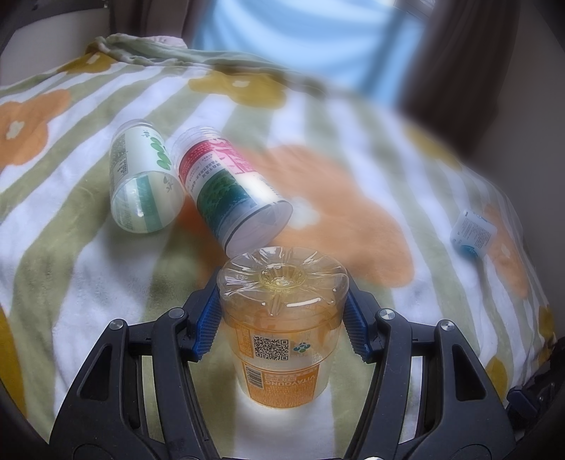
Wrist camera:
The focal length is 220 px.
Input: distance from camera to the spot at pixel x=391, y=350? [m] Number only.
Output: 0.05
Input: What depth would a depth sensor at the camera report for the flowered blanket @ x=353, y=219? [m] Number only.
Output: 0.24
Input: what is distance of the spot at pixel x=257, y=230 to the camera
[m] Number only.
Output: 0.16
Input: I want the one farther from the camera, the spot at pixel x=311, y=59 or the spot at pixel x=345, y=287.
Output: spot at pixel x=311, y=59
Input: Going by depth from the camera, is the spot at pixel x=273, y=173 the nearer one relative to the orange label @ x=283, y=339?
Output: nope
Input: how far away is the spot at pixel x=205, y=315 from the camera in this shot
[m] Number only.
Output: 0.07
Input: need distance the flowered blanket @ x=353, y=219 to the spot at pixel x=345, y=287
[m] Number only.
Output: 0.16
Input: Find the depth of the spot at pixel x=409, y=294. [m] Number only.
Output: 0.18
